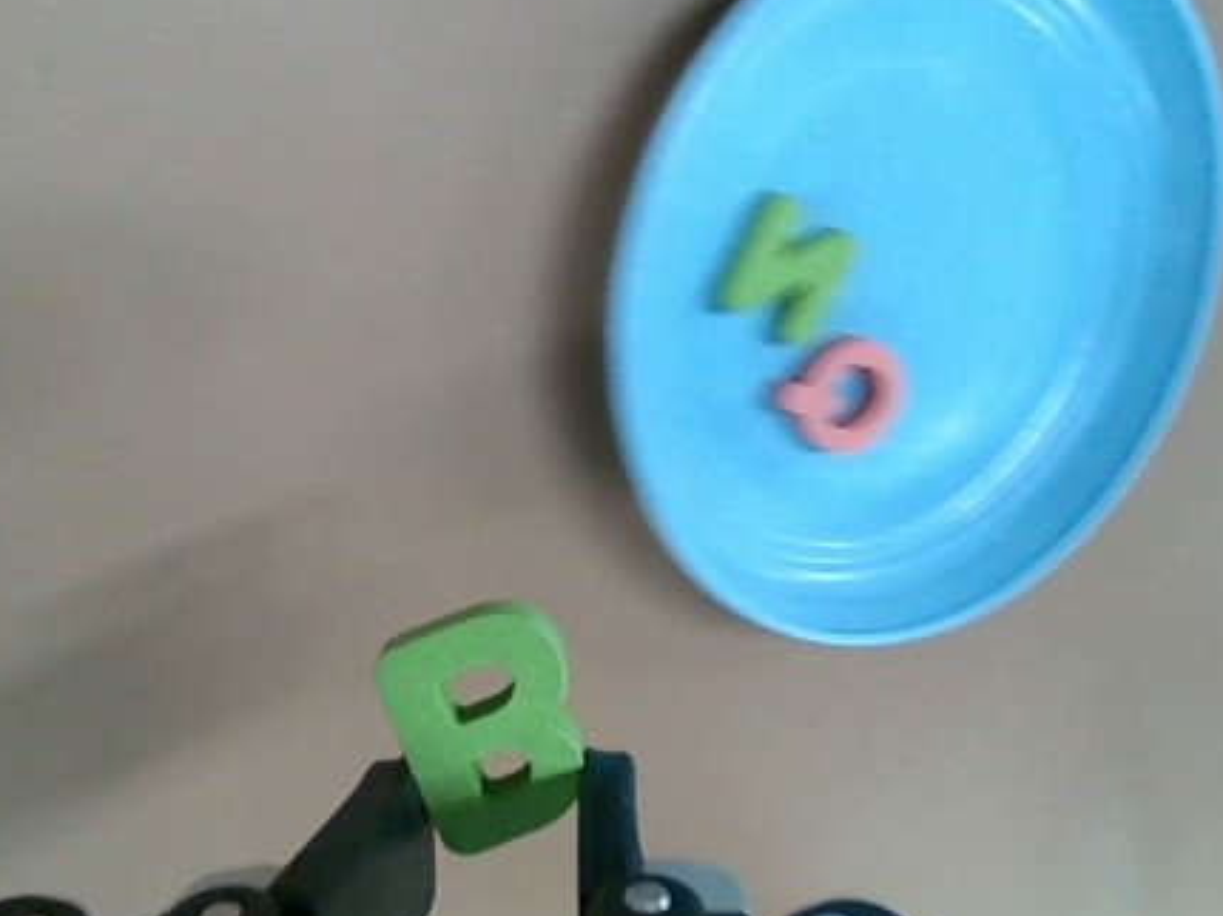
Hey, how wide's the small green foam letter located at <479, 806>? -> about 24 millimetres
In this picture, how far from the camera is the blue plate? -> about 289 millimetres
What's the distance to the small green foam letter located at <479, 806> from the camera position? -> about 150 millimetres
